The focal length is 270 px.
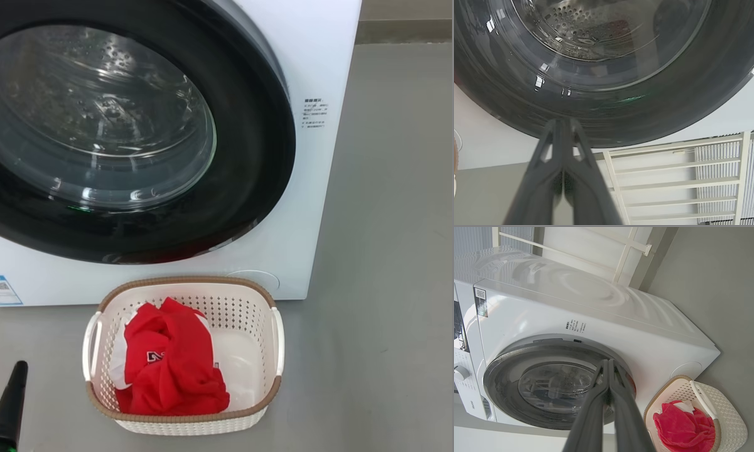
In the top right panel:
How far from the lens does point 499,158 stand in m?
0.551

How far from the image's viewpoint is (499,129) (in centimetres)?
50.0

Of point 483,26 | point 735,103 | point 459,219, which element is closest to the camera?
point 483,26

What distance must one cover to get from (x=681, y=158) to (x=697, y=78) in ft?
4.778

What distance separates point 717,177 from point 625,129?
158.6cm

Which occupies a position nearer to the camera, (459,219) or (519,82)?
(519,82)

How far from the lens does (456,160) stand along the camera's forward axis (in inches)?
18.61

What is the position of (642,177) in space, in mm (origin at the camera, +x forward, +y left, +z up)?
(1874, -241, -415)

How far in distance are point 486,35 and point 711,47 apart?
31.1 cm

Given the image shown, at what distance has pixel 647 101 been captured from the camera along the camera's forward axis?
42.6 cm

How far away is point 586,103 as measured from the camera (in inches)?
16.95

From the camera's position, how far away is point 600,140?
17.70 inches

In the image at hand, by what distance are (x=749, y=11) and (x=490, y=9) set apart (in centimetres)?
33.7

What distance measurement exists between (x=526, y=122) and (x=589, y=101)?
11.1cm

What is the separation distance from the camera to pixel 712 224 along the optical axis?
2.025 m

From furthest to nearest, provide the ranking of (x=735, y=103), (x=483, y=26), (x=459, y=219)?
(x=459, y=219) → (x=735, y=103) → (x=483, y=26)

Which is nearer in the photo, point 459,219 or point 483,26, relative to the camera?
point 483,26

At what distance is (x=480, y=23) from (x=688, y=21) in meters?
0.285

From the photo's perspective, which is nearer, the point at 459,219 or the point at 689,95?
the point at 689,95

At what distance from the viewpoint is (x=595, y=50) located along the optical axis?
41.9cm

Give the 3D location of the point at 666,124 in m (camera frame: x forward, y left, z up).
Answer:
(0.434, -0.093, -0.018)

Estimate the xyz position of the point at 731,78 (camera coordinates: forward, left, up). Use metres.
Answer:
(0.390, -0.170, 0.046)

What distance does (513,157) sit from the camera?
54.9 centimetres
